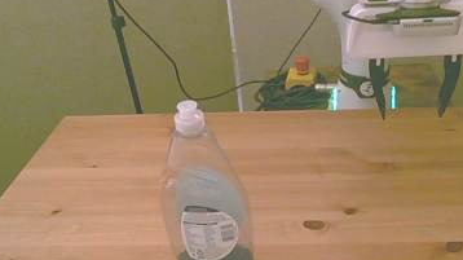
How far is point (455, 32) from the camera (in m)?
0.69
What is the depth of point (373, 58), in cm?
72.0
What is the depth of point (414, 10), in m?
0.67
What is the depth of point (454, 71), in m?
0.72
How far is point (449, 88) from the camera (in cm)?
73.6
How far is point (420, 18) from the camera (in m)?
0.69
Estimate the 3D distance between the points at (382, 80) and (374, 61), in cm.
3.2
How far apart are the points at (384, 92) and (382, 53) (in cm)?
6.1
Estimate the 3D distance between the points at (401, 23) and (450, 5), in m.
0.07
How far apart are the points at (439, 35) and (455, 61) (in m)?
0.05
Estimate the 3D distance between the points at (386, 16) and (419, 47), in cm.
6.7
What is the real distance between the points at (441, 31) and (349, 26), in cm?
12.6
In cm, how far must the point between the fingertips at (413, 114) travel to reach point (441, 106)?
4.3
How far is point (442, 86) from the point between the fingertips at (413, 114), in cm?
6.1
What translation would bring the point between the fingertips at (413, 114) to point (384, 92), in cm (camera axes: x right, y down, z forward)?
-4.8, -3.0, -2.6
